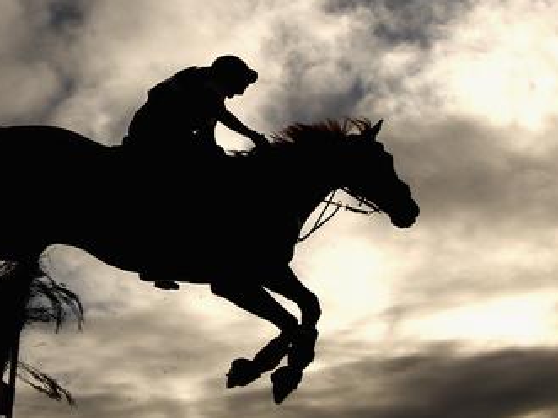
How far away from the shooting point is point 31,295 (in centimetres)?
690

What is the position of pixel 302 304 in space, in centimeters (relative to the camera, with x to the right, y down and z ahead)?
(18, 75, 652)

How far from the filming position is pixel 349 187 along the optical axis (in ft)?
22.6

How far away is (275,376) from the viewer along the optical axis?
6.35 m

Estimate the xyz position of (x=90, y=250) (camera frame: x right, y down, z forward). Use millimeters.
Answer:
(-1347, 301, 5702)

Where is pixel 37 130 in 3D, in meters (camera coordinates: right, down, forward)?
(-1.66, -0.54, 5.43)

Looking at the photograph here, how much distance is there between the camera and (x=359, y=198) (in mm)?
6979

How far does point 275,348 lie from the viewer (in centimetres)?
628

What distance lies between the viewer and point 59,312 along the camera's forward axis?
717cm

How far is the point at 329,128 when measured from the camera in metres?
6.92

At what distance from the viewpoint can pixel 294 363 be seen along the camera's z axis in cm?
636

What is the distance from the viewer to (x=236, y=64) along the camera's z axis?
5884 mm
